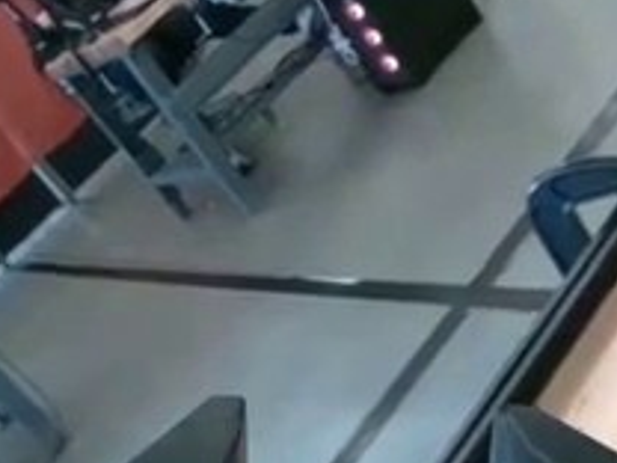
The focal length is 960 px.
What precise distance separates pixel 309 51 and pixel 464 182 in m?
1.374

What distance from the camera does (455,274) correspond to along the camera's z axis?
248.7cm

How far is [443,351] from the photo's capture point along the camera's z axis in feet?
7.360

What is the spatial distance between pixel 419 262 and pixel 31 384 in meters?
1.807

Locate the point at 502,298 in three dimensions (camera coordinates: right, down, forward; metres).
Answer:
(0.457, 0.160, 2.267)

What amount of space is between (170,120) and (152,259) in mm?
677

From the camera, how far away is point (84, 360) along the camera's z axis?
357.7cm

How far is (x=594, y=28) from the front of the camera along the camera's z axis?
10.471ft

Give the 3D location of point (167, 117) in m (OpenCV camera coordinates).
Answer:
(-0.531, -0.425, 3.640)

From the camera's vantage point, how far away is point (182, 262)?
3.777m

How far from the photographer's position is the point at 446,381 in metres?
2.139

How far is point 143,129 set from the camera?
4031 mm

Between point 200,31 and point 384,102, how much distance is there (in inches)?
30.33

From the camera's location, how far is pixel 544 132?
2.833 metres

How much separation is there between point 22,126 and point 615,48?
2.805 metres

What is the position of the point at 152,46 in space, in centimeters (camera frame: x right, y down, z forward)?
(-59.4, -70.1, 369.4)

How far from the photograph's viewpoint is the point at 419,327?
2.389 m

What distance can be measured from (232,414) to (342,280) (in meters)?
2.752
